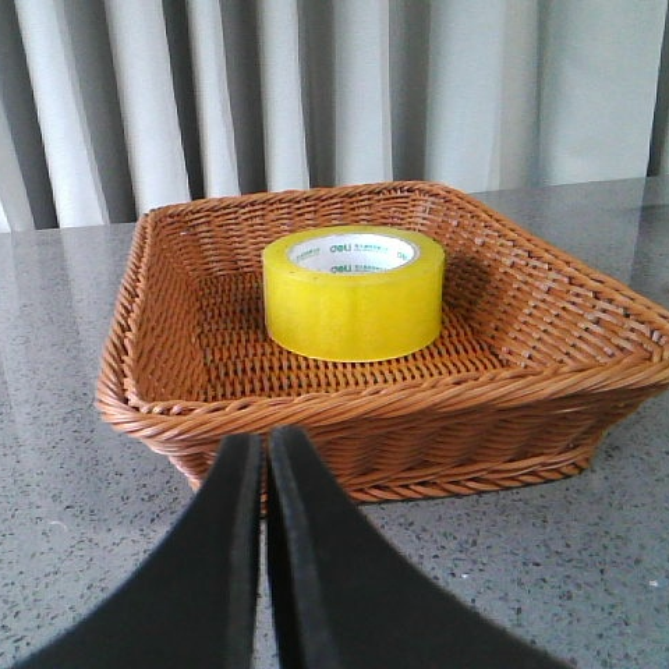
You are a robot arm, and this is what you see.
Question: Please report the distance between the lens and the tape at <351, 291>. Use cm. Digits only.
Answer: 36.9

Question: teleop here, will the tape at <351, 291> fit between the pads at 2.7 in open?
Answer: Nope.

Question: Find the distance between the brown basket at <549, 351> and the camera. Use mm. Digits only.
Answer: 348

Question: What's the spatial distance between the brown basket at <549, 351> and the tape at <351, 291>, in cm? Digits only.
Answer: 10.5

